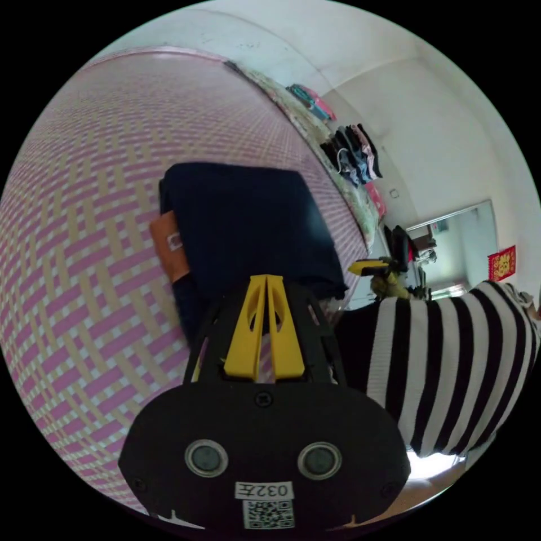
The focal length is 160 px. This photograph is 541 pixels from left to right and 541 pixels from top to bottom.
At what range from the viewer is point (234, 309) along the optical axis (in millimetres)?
90

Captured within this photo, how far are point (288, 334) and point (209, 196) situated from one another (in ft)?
0.645

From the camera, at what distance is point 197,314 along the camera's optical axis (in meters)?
0.155

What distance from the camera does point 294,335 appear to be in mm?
77

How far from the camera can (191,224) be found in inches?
6.56

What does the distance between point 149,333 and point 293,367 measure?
0.147 metres

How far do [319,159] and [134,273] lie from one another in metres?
0.853

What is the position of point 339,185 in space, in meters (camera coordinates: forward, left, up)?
(0.663, -0.324, 0.445)

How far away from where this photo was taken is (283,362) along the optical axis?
6.5 cm

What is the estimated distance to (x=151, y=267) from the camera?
0.139 metres

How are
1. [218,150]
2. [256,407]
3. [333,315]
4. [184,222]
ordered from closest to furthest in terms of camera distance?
1. [256,407]
2. [184,222]
3. [218,150]
4. [333,315]

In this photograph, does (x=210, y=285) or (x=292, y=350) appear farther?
(x=210, y=285)

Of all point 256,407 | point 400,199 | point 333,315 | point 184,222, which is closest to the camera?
point 256,407

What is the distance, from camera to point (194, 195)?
17.1 centimetres

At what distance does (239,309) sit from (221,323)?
14 mm

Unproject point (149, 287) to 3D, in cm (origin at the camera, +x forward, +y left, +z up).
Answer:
(13.4, 12.8, -1.2)

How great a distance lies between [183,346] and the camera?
0.143 meters

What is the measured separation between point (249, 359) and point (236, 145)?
1.321 feet

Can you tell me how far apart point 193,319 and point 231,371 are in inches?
4.46

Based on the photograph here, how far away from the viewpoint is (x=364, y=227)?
690 millimetres

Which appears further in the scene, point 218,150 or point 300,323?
point 218,150

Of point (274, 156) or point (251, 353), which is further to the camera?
point (274, 156)

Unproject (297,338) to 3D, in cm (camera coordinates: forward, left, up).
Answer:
(7.6, -1.2, -3.1)
